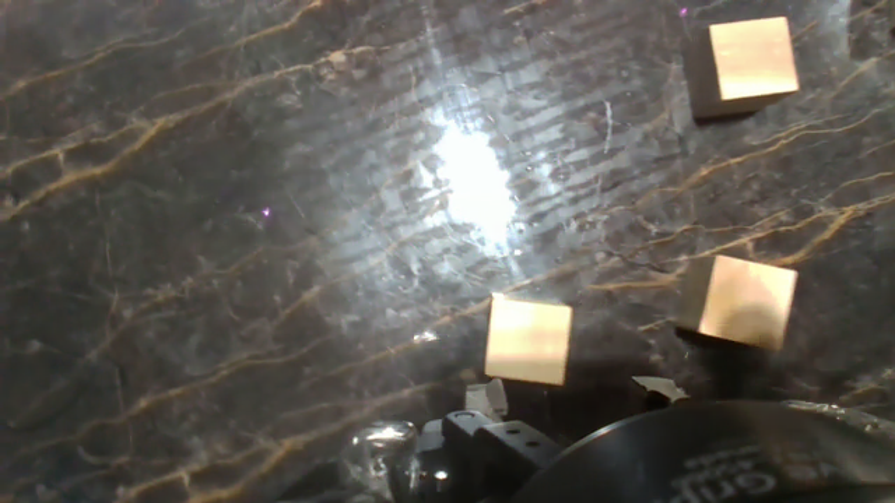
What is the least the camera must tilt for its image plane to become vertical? 87°
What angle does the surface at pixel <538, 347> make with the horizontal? 3°
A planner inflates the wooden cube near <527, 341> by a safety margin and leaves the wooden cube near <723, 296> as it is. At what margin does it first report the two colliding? 1.9in
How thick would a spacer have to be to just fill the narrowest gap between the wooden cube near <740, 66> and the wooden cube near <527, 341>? 3.8in
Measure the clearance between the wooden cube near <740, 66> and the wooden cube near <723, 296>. 2.3in
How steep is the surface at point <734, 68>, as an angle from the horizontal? 1°
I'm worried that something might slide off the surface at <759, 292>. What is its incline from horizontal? 3°
